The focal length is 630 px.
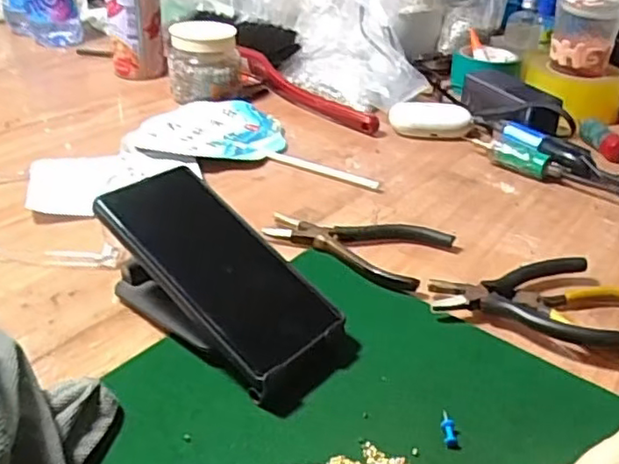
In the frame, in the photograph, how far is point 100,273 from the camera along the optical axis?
1.541 feet

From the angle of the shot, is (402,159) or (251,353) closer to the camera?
(251,353)

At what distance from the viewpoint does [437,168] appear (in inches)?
24.89

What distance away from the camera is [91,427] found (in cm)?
34.2

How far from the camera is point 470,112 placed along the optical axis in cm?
69.6

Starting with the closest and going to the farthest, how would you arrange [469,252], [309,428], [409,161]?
1. [309,428]
2. [469,252]
3. [409,161]

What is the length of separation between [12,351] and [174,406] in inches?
3.69

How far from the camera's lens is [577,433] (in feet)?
1.114

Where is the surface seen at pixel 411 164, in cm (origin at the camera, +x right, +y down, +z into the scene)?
(10.6, -7.1, 64.7)

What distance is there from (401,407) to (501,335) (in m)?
0.100

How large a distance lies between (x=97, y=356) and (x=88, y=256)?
100 millimetres

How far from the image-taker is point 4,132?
0.674 metres

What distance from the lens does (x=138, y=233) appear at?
0.399 metres

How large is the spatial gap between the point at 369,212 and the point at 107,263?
0.214m

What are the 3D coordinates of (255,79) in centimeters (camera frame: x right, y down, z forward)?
(-6.9, -19.9, 82.1)

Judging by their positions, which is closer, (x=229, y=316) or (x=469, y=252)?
(x=229, y=316)

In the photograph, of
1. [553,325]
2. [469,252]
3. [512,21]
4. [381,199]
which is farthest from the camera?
[512,21]

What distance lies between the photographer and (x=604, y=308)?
44.2cm

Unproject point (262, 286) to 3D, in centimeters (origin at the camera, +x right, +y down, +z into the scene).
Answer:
(-2.8, 3.4, 40.1)

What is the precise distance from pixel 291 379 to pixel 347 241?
0.155m

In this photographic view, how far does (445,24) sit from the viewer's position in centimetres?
88.0

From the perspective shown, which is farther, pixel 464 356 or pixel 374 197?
pixel 374 197

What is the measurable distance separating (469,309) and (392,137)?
31.3cm
